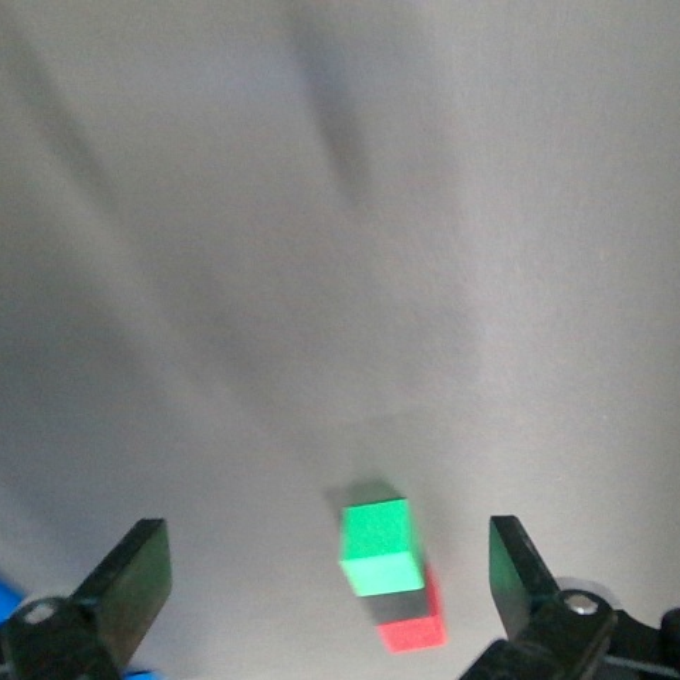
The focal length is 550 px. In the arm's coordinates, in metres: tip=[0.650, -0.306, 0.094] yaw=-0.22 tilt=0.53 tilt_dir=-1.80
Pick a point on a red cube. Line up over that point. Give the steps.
Red cube: pixel (411, 629)
Going straight down, the gripper lands at: (341, 360)
Error right in the image ≈ 0.037 m
Error up in the image ≈ -0.206 m
Image right, in the arm's axes = (cos(yaw), sin(yaw)) = (cos(-0.22), sin(-0.22)) = (0.976, -0.218)
Image up, in the arm's axes = (-sin(yaw), cos(yaw)) = (0.218, 0.976)
Move = error right × image right + error up × image up = 0.037 × (0.976, -0.218) + (-0.206) × (0.218, 0.976) = (-0.009, -0.209) m
New position = tip + move = (0.650, -0.306) + (-0.009, -0.209) = (0.641, -0.515) m
Distance to move = √((-0.009)² + (-0.209)²) = 0.209 m
Lined up already (within 0.02 m)? 0.209 ≥ 0.02, so no
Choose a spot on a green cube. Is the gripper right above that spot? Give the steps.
Green cube: pixel (378, 554)
Going straight down, the gripper lands at: (341, 360)
Error right in the image ≈ 0.016 m
Error up in the image ≈ -0.098 m
Image right, in the arm's axes = (cos(yaw), sin(yaw)) = (cos(-0.22), sin(-0.22)) = (0.976, -0.218)
Image up, in the arm's axes = (-sin(yaw), cos(yaw)) = (0.218, 0.976)
Move = error right × image right + error up × image up = 0.016 × (0.976, -0.218) + (-0.098) × (0.218, 0.976) = (-0.006, -0.099) m
New position = tip + move = (0.650, -0.306) + (-0.006, -0.099) = (0.644, -0.405) m
Distance to move = √((-0.006)² + (-0.099)²) = 0.099 m
Lined up (within 0.02 m)? 0.099 ≥ 0.02, so no
